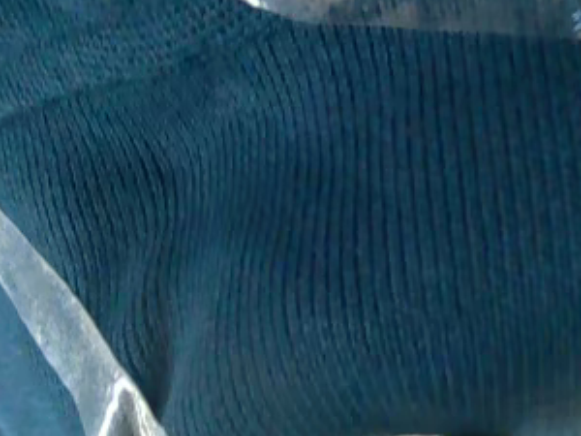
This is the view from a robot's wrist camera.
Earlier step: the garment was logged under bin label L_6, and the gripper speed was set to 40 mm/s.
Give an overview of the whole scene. A close-up shows dark blue-teal ribbed knit fabric, slightly rumpled, filling nearly the whole view. Greyish, shiny parts that look like gripper fingers show at the lower left and along the top edge.
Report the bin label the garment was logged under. L_6
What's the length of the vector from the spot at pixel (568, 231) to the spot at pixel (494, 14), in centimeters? 2.7cm
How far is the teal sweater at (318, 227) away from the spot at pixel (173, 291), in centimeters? Approximately 2.4cm.
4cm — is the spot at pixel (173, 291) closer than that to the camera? no
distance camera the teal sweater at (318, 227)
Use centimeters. It's about 7.3cm away.
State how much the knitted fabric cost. The photo can't show what the fabric cost, so I can't tell.
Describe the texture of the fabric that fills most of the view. Ribbed knit with narrow parallel ridges
